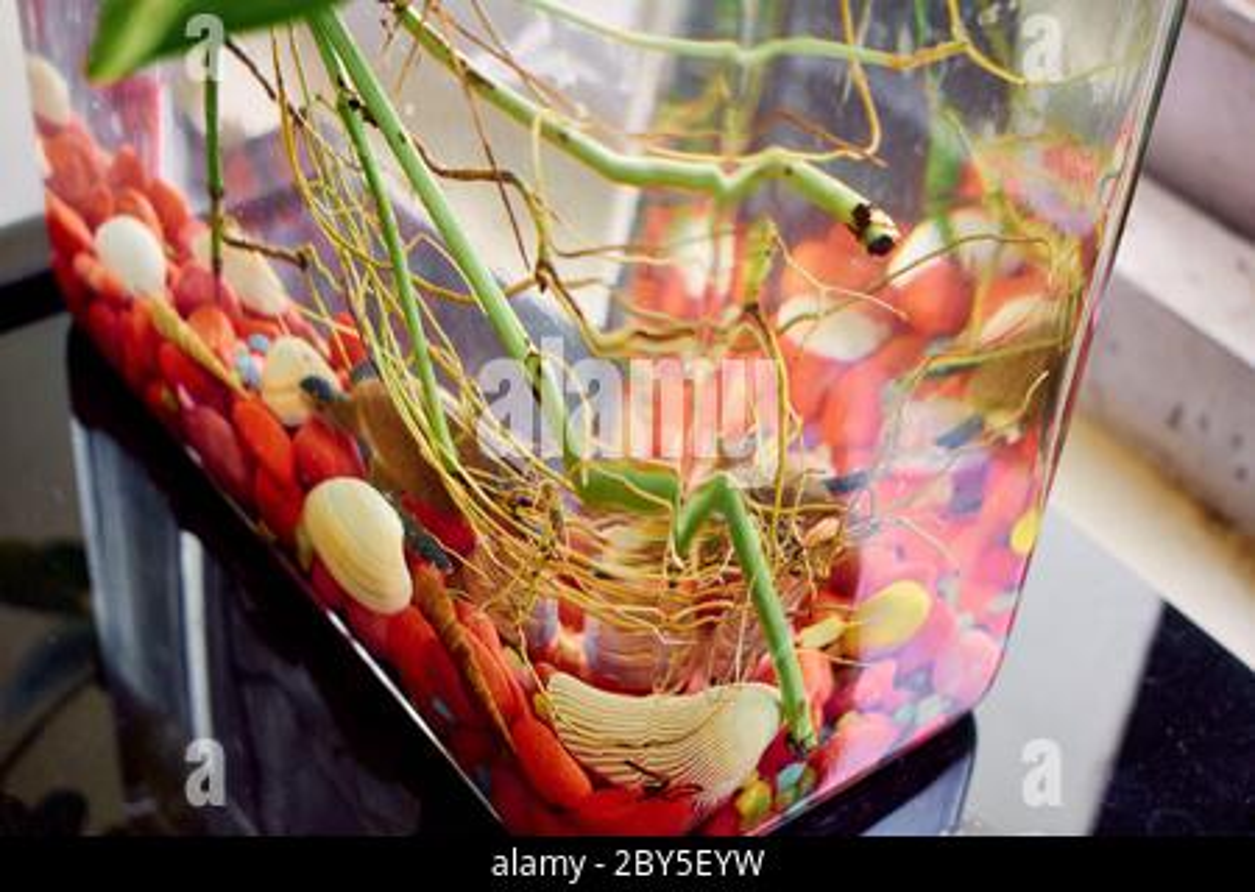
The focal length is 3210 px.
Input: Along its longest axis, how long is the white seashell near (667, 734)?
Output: Approximately 0.038 m.
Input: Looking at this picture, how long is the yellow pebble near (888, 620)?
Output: Approximately 0.019 m.
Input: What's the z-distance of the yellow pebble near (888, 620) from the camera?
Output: Approximately 0.591 m.
